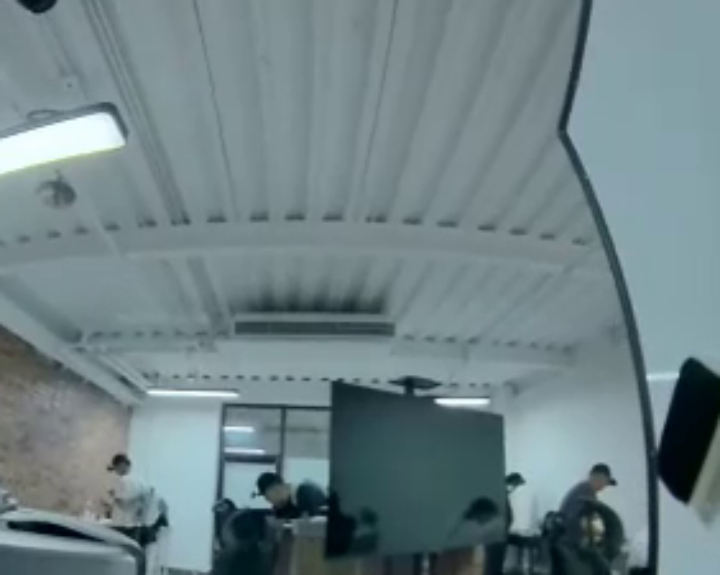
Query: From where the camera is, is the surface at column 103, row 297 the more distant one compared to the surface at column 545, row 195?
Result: yes
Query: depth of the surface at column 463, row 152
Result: Roughly 2.25 m.
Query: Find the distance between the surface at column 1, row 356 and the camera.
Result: Roughly 2.31 m from the viewpoint.
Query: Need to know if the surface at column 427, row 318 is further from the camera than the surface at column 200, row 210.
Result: yes
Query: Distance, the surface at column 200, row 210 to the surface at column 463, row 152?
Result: Roughly 1.58 m.
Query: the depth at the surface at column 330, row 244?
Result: Estimated at 2.58 m.
